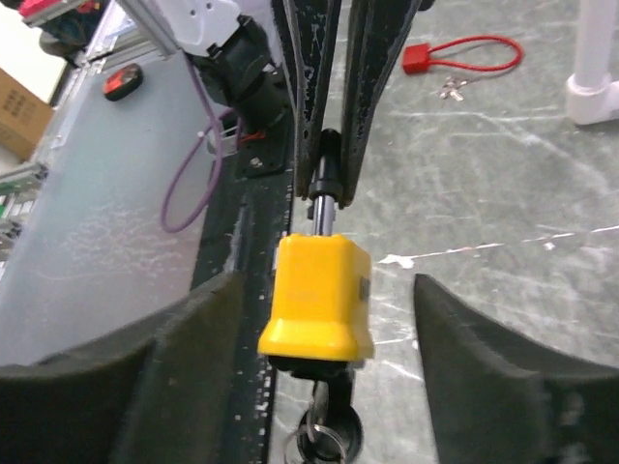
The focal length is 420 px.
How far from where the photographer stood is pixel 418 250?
0.40m

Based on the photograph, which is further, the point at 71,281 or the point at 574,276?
the point at 71,281

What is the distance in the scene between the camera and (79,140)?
2.621ft

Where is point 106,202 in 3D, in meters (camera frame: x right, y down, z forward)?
(-0.307, -0.045, 0.661)

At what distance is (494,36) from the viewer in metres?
0.49

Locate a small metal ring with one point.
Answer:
[320, 436]

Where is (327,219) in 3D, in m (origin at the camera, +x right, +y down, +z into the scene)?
(0.006, -0.004, 0.129)

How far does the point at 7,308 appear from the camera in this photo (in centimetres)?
63.8

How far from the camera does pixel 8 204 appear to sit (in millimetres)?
796

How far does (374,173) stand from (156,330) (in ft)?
1.31

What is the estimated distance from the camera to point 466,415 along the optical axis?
0.08m

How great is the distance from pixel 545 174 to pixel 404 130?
0.16m

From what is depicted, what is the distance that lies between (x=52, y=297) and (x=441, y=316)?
25.04 inches

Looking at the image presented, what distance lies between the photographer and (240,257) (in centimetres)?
49.0

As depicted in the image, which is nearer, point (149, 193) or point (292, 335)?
point (292, 335)

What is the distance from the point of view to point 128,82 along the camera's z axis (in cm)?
78.8

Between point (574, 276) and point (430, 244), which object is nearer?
point (574, 276)

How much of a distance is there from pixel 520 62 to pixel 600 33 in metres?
0.15
